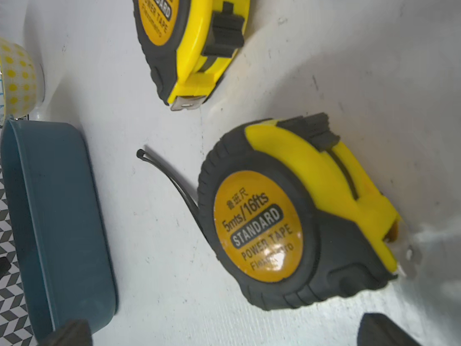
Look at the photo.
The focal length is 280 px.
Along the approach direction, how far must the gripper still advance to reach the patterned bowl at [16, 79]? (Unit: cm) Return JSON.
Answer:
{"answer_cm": 30.2}
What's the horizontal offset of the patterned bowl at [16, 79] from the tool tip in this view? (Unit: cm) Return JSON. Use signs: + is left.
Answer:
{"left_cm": 24.3}
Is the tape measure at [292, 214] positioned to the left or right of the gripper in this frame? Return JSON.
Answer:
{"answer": "right"}
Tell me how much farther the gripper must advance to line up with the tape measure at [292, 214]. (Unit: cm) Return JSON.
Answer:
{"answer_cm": 1.3}
